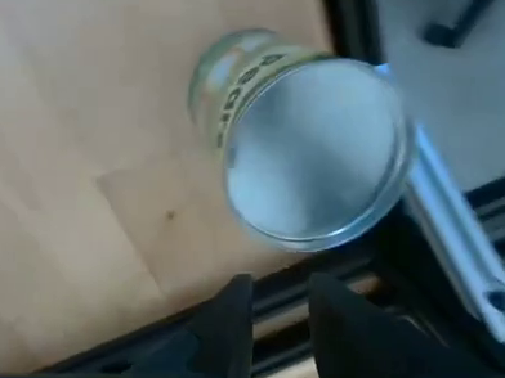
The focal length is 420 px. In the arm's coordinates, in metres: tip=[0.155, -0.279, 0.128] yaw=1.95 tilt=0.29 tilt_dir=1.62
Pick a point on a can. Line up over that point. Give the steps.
Can: pixel (302, 120)
Spot straight below the gripper: (239, 230)
Gap right in the image: about 0.020 m
Gap up in the image: about 0.037 m
Image right, in the arm's axes = (cos(yaw), sin(yaw)) = (cos(1.95), sin(1.95)) = (-0.370, 0.929)
Image up, in the arm's axes = (-sin(yaw), cos(yaw)) = (-0.929, -0.370)
Move = gap right * image right + gap up * image up = 0.020 * (-0.370, 0.929) + 0.037 * (-0.929, -0.370) = (-0.042, 0.005) m
Target = tip + move = (0.155, -0.279) + (-0.042, 0.005) = (0.113, -0.274) m
Length of the move = sqrt((-0.042)^2 + 0.005^2) = 0.042 m
Lined up to begin with (within 0.02 m)? 0.042 >= 0.02, so no
